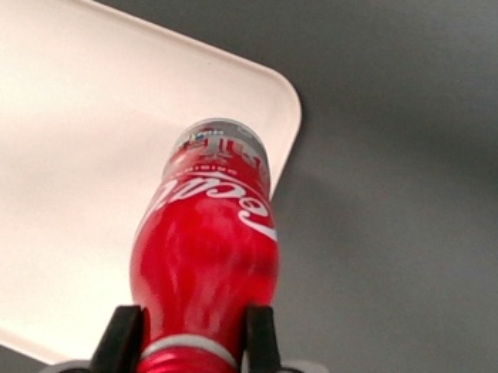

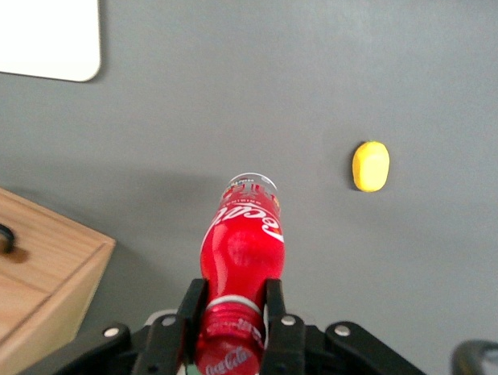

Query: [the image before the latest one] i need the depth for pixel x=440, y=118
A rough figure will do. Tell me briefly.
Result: The camera is 16 inches from pixel x=440, y=118.
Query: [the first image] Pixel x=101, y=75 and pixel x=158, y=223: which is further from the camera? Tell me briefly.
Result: Pixel x=101, y=75 sits farther back.
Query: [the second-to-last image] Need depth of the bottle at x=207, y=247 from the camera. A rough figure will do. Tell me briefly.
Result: 6 inches from the camera.
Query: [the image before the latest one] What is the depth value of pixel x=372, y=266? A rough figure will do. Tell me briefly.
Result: That's 17 inches.
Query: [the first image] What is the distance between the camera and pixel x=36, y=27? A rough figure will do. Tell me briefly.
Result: I'd say 16 inches.
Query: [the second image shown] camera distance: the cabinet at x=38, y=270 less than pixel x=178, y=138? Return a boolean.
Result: True
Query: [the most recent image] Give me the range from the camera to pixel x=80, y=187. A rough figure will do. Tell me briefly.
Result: Roughly 21 inches.
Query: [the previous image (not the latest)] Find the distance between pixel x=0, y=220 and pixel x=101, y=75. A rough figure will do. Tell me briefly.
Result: That's roughly 5 inches.
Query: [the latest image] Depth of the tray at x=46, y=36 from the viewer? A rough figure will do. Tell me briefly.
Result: Estimated at 18 inches.
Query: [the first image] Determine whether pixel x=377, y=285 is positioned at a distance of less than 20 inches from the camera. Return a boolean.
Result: True
